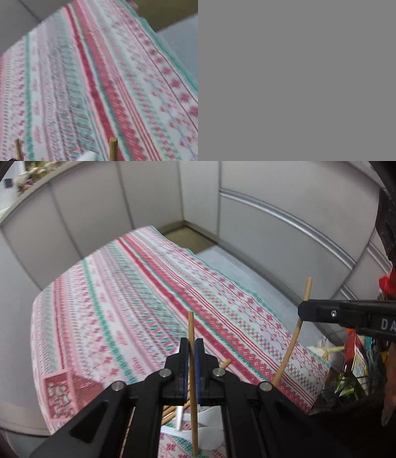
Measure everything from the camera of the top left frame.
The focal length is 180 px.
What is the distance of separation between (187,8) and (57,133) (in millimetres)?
748

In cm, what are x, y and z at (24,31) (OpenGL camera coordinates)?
(-41.5, 28.5, -100.6)

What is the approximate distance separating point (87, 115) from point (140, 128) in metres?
0.088

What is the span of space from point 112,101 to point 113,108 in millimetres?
11

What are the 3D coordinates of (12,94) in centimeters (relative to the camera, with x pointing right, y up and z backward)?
(-21.5, -2.7, -44.5)

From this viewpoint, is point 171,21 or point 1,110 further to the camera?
point 171,21

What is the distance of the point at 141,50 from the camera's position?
0.293 meters

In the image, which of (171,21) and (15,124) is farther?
(171,21)

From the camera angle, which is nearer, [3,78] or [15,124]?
[15,124]

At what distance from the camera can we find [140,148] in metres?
0.211

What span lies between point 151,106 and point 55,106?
17.4 cm

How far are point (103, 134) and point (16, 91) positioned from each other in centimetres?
28.5

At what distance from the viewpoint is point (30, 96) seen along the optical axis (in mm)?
395

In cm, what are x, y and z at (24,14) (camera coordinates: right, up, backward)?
(-39.7, 36.5, -93.9)

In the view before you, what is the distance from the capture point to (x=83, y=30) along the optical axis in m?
0.417

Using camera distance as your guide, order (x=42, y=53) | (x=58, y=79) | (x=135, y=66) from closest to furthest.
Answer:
(x=135, y=66) < (x=58, y=79) < (x=42, y=53)

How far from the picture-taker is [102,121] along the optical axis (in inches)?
10.24

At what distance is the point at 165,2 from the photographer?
2.712 feet

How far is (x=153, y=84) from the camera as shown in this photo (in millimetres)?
248

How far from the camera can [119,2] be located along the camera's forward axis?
16.15 inches

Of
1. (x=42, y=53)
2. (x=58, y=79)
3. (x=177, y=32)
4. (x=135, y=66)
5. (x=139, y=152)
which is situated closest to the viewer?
(x=139, y=152)

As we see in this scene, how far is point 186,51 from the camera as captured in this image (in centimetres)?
62.6
